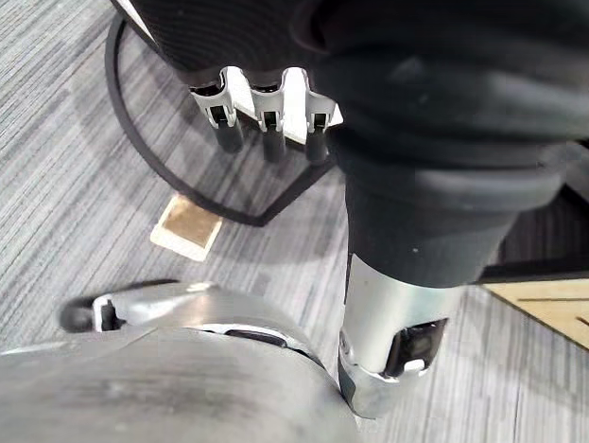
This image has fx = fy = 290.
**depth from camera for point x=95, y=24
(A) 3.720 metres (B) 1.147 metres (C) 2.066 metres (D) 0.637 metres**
D

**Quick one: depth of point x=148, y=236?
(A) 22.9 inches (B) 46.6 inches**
A

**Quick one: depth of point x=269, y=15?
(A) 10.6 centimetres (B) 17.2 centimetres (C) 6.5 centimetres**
C

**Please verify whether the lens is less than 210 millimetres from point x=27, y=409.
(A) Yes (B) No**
A

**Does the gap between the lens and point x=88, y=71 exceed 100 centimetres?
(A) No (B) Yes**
A

